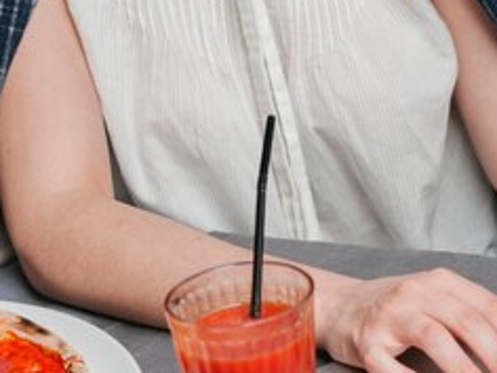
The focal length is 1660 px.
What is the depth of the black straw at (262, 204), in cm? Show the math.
Edges: (268, 114), (253, 319)
Physical size: about 10.8 cm
Size in the image = sqrt((268 - 253)^2 + (319 - 114)^2) = 206 px
Distance = focal length * physical size / size in the image = 1660 * 10.8 / 206 = 87.0 cm
